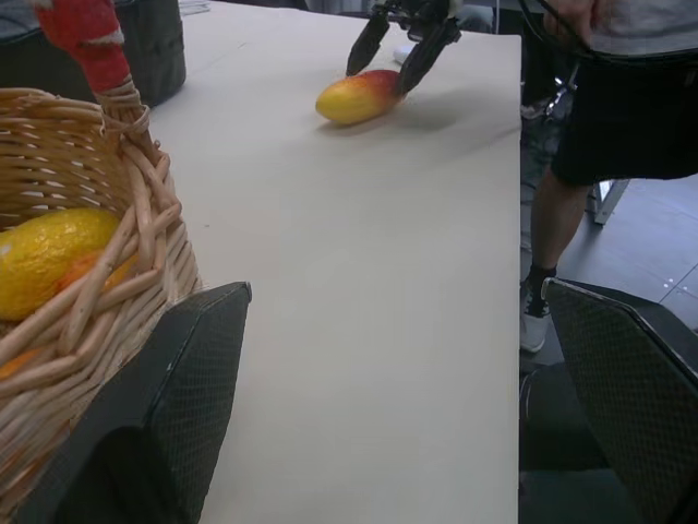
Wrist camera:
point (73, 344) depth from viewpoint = 10.7 centimetres
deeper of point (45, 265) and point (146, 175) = point (45, 265)
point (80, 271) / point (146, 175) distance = 6.8 centimetres
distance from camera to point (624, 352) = 7.2 centimetres
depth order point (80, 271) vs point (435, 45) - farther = point (435, 45)
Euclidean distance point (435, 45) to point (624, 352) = 36.7 centimetres
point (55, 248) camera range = 18.6 centimetres
